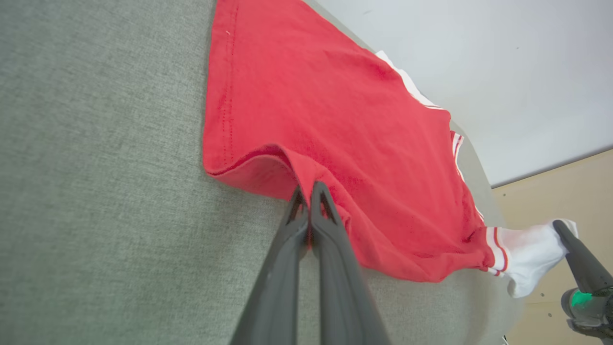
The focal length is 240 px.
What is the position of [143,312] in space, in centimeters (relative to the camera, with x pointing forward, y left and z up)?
(9.9, 7.0, -6.3)

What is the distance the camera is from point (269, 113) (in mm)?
175

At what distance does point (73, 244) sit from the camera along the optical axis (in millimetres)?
92

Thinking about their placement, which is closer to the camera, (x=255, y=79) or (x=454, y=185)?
(x=255, y=79)

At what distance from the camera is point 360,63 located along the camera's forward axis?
0.290 meters

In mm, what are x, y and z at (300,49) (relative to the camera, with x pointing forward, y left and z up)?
(227, 5, 114)

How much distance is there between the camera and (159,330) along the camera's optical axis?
0.100 m

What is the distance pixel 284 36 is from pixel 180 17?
0.304ft

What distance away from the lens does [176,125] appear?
5.16 inches

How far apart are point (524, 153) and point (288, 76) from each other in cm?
126.5

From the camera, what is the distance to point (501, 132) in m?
0.879

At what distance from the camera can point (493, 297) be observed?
343 mm

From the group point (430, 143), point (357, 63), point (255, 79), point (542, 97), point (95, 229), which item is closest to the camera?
point (95, 229)

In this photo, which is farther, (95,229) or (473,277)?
(473,277)

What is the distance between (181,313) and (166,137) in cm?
8.8

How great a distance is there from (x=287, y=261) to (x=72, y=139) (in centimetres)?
11.2

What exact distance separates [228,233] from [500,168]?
1.368 meters

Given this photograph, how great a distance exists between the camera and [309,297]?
15.1cm

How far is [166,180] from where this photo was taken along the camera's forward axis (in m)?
0.120

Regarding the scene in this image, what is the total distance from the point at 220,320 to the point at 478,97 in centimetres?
89.9

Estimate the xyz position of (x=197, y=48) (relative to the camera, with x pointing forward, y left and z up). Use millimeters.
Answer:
(156, 73, 80)

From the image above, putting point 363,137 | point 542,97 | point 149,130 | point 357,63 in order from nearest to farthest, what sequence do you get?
point 149,130
point 363,137
point 357,63
point 542,97

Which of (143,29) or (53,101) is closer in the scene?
(53,101)
